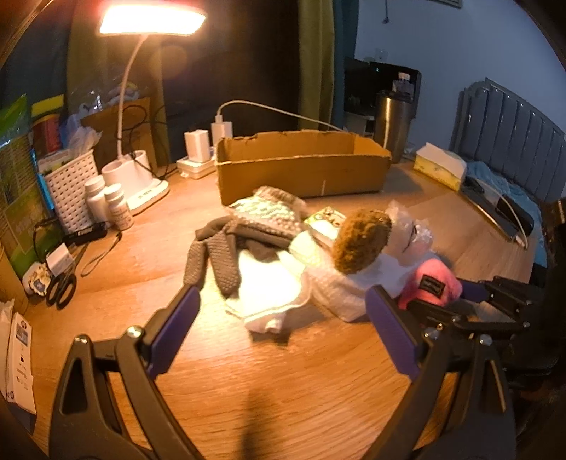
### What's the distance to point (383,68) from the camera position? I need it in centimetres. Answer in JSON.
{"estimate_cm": 129.4}

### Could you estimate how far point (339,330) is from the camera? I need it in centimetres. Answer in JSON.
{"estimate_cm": 15.9}

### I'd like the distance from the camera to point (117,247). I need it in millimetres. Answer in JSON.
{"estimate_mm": 224}

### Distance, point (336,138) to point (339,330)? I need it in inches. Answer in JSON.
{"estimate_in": 13.5}

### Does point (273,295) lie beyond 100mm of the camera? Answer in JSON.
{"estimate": true}

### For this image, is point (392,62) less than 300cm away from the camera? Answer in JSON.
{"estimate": true}

